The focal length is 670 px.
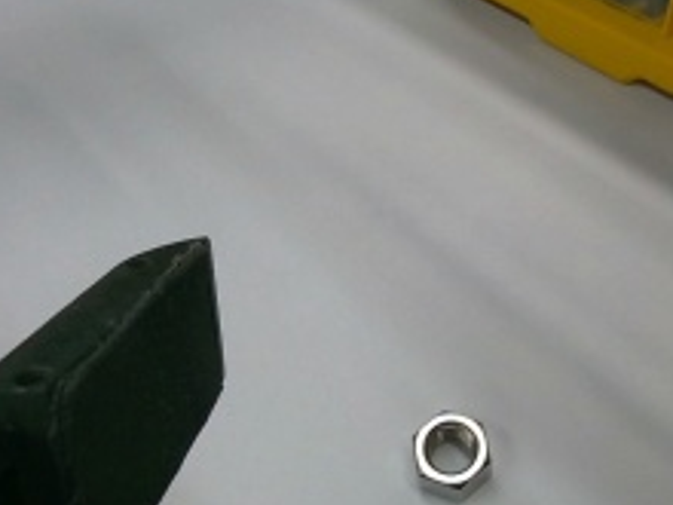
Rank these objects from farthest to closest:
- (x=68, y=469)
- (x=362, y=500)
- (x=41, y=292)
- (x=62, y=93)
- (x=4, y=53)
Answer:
(x=4, y=53) > (x=62, y=93) > (x=41, y=292) > (x=362, y=500) > (x=68, y=469)

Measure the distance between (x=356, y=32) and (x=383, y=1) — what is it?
2.9 cm

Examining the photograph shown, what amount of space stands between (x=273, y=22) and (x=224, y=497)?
238mm

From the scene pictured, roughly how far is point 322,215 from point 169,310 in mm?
173

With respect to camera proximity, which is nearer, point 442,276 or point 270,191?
point 442,276

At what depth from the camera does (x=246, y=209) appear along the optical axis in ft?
0.869

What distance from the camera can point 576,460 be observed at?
182 mm

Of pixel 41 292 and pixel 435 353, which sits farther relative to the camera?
pixel 41 292

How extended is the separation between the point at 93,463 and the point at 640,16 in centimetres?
27.3

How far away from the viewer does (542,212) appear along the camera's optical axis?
23.9 centimetres

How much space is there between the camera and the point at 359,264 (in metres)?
0.239

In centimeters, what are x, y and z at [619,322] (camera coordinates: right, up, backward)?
(9.2, -2.3, -20.6)

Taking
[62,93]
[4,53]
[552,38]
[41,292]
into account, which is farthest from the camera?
[4,53]

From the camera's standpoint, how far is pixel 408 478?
7.45 inches

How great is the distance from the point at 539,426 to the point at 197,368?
0.427 ft

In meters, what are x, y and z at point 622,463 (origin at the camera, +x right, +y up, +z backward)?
(0.081, -0.060, -0.179)

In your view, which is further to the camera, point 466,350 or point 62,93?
point 62,93

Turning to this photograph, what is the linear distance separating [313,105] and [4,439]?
0.246 meters

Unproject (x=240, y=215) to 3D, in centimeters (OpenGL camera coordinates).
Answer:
(-3.5, 1.4, -26.3)

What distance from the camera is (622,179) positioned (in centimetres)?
24.3

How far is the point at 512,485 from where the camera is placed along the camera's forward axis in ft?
0.598

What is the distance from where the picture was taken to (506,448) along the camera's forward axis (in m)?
0.189

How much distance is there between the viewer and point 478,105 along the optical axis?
281 mm
